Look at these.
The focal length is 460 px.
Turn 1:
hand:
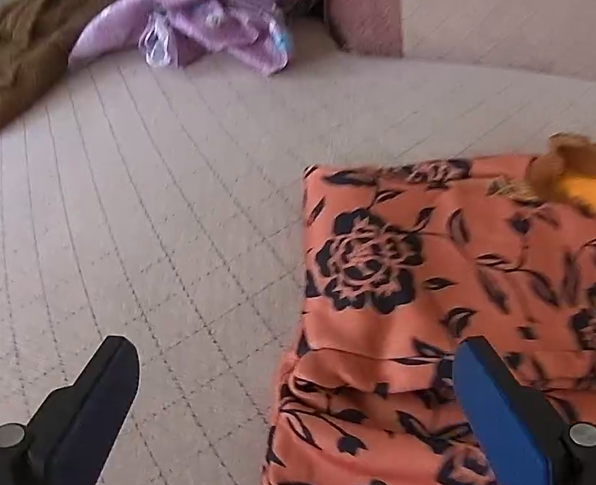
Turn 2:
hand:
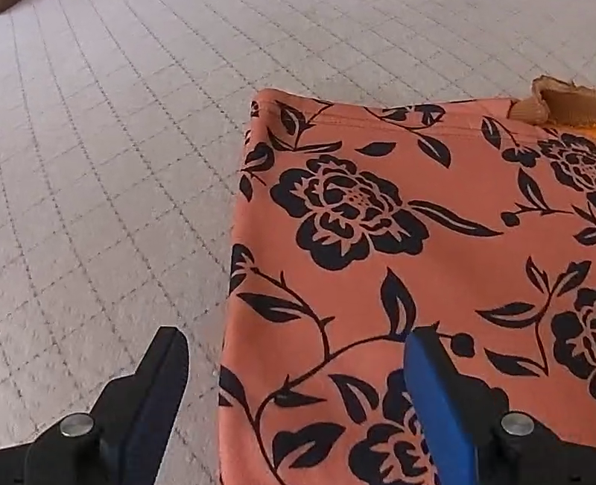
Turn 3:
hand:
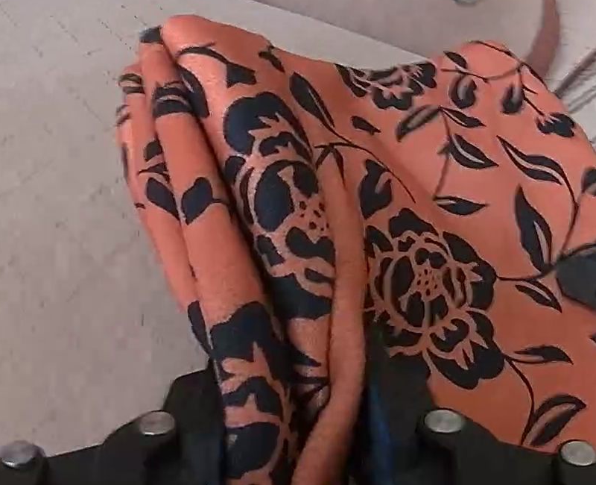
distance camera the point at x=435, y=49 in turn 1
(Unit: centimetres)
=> 52.5 cm
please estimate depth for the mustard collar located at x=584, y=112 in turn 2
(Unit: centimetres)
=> 30.5 cm
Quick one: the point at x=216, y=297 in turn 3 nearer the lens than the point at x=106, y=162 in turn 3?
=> yep
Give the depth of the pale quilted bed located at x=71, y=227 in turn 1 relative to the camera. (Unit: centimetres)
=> 36.1 cm
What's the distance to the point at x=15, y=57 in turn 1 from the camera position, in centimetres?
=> 49.1 cm
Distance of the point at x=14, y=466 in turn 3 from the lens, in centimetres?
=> 6.1 cm
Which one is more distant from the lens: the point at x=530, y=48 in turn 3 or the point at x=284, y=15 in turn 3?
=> the point at x=530, y=48 in turn 3
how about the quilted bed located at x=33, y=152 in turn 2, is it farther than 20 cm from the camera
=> yep
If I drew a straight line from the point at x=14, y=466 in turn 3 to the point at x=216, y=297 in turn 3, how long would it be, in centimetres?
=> 5.2 cm
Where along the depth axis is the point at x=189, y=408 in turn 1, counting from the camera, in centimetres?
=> 25.4 cm
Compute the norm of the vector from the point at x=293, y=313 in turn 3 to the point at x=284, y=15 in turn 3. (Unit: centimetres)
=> 53.6 cm
